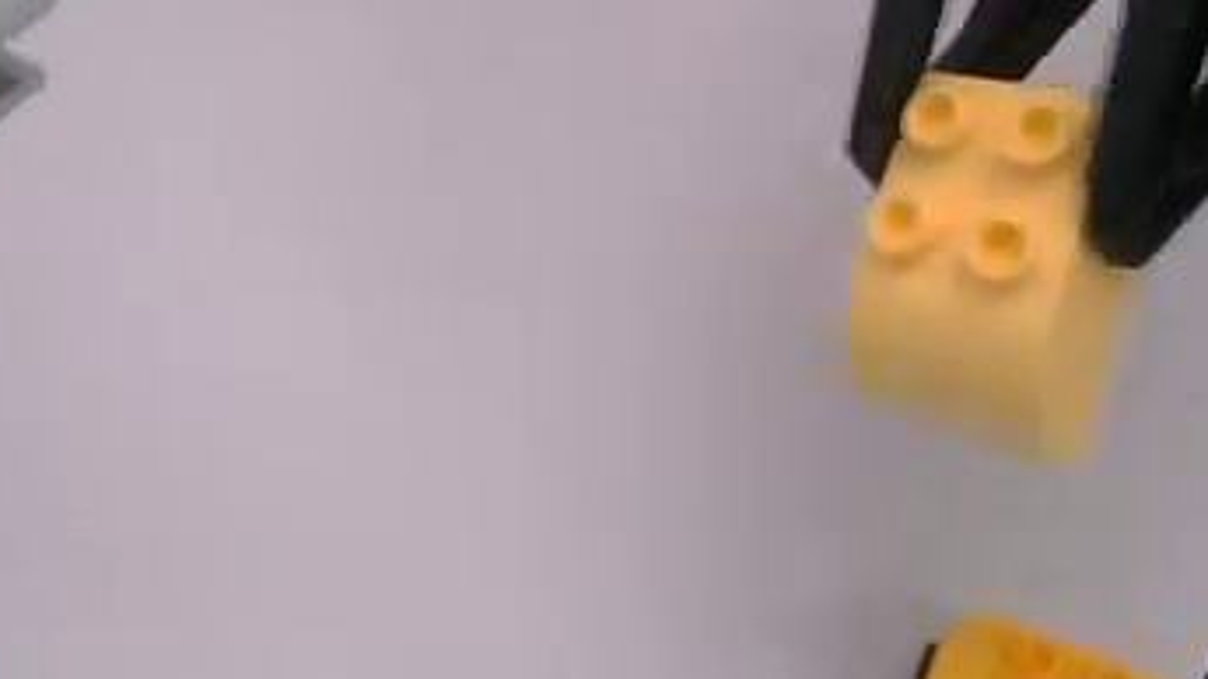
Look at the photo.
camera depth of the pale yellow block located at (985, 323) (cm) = 17.5
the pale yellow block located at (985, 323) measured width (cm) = 3.6
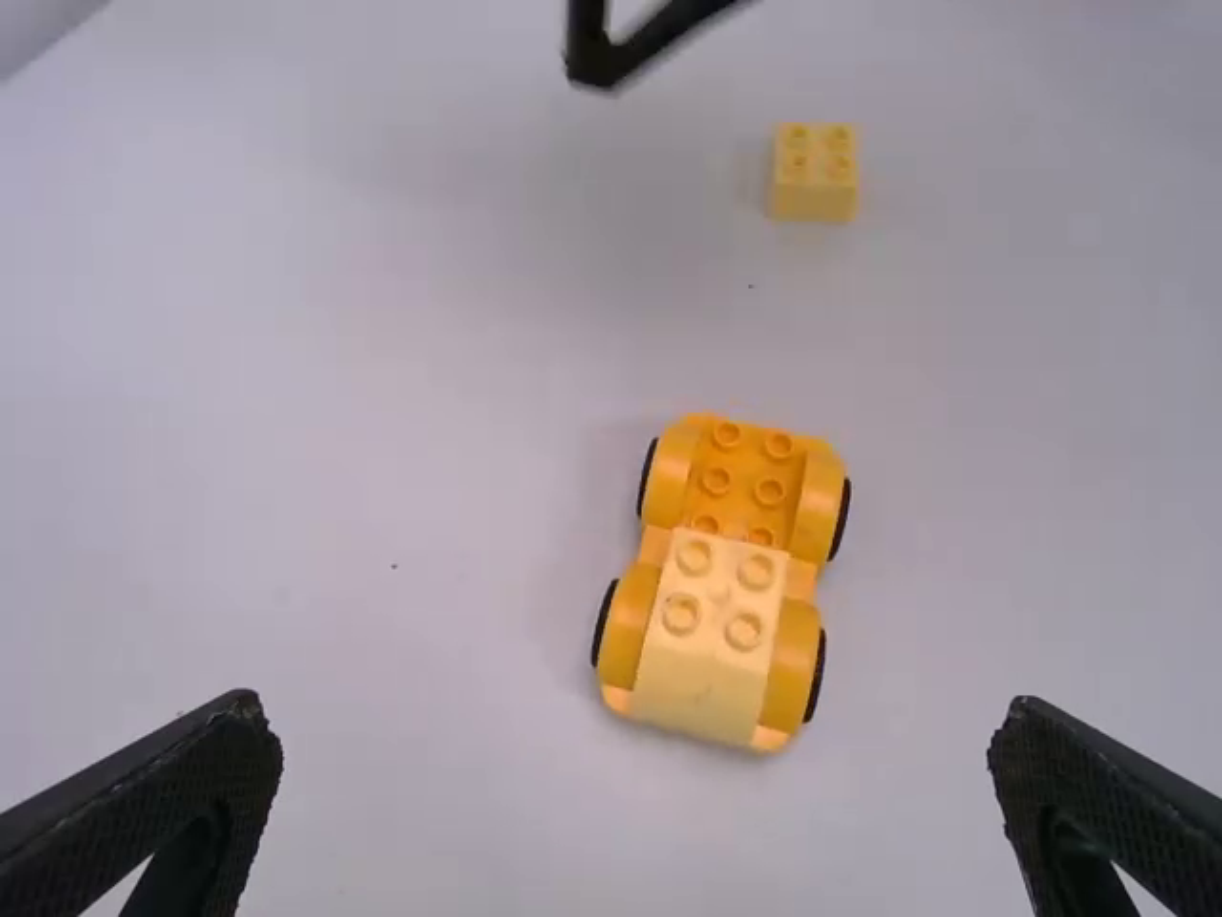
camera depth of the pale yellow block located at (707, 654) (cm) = 18.2
